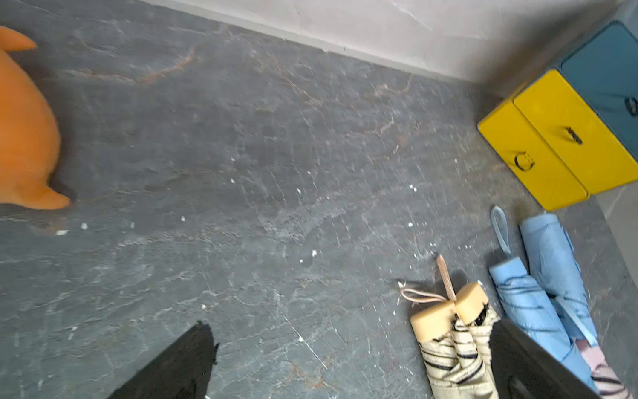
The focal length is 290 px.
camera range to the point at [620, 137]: 33.6 centimeters
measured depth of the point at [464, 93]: 51.1 centimeters
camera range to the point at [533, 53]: 50.9 centimeters
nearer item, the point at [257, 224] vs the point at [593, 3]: the point at [257, 224]
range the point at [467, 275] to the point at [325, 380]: 22.2 centimeters
